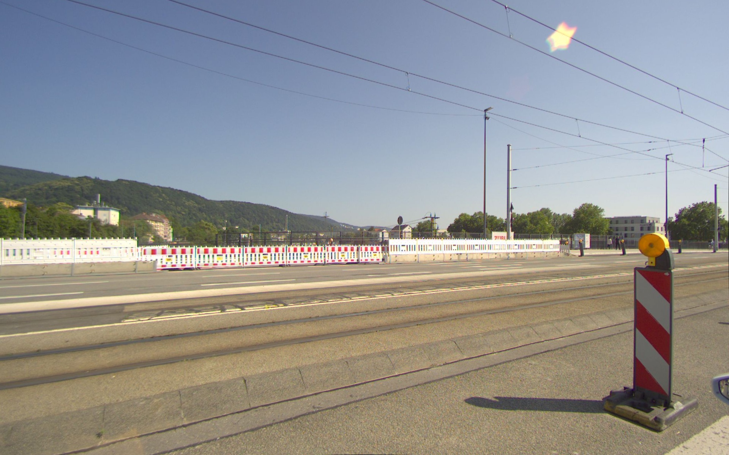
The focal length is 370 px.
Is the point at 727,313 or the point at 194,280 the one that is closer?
the point at 727,313

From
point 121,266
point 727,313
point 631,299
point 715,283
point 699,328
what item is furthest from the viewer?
point 121,266

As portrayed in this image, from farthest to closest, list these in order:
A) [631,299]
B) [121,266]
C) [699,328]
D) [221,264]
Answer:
[221,264] > [121,266] > [699,328] > [631,299]

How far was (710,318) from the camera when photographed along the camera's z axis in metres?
6.69

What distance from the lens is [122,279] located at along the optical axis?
503 inches

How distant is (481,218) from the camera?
32.5 m

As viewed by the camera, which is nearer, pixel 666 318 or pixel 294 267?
pixel 666 318

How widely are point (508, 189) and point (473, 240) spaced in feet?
32.7

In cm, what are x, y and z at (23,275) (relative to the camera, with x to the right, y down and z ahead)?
(-1303, 166, 1417)

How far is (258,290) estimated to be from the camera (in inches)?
341

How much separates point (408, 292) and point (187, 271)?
11084 mm

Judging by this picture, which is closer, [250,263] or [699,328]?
[699,328]

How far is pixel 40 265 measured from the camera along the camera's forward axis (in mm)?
14488

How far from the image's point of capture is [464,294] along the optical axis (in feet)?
26.4

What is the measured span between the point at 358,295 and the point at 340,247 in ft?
45.4

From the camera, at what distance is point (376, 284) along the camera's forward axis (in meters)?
9.87

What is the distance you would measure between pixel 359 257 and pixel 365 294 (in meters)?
14.2

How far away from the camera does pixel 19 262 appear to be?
14.2m

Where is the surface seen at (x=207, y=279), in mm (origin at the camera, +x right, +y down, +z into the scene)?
(-5376, 1580, 12536)

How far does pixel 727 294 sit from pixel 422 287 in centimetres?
755

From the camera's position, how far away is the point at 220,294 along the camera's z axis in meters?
8.10

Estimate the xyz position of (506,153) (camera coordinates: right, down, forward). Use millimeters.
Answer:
(12682, -6744, 34038)

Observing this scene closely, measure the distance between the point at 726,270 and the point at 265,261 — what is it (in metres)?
19.6
